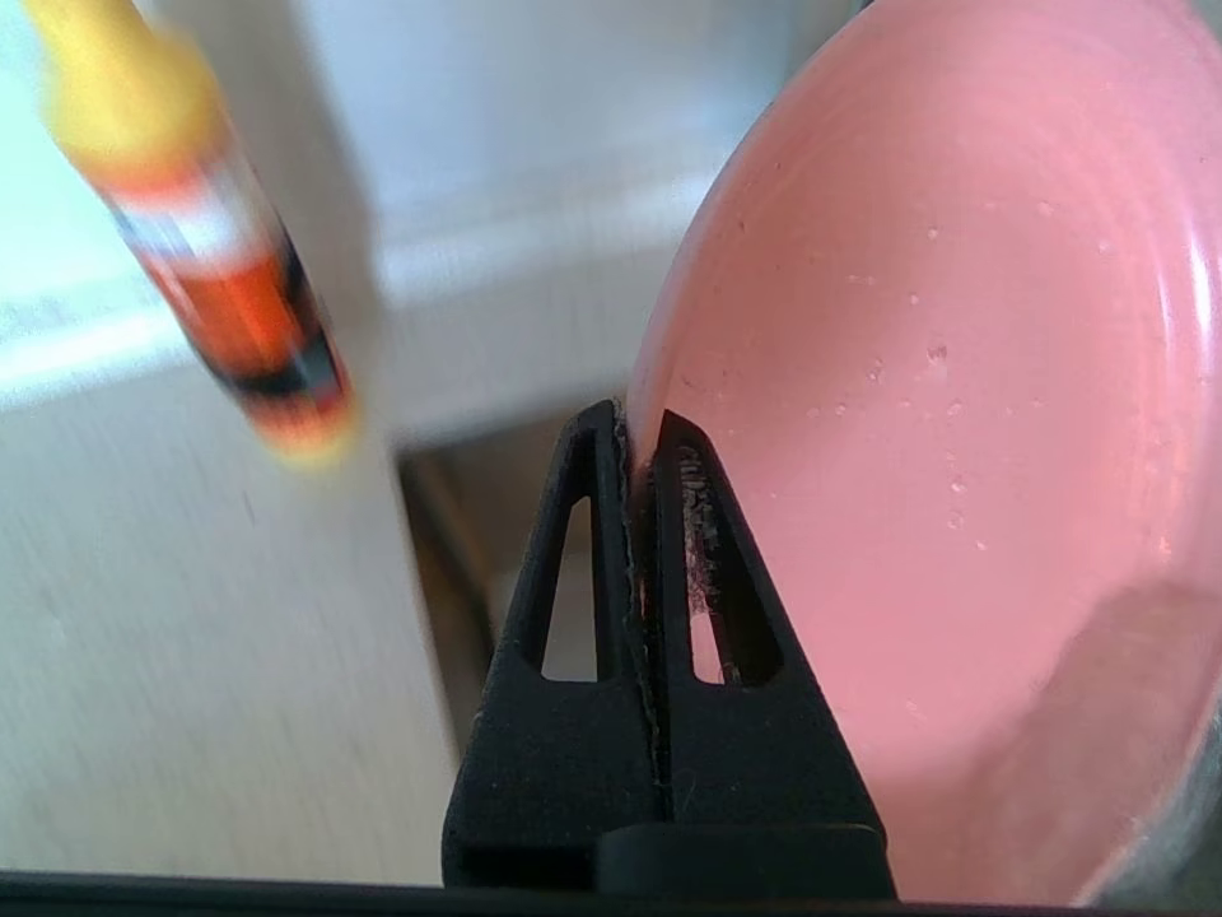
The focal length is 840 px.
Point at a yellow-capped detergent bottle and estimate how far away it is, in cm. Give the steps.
Location: (203, 241)
Edges: (133, 255), (254, 175)
Span in the image = √((254 - 133)² + (255 - 175)²) = 145 px
True span ≈ 5.5 cm
Distance from the camera = focal length × true span / span in the image = 840 × 5.5 / 145 = 31.9 cm
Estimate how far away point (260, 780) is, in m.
0.356
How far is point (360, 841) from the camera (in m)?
0.340
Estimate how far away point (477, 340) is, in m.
0.468
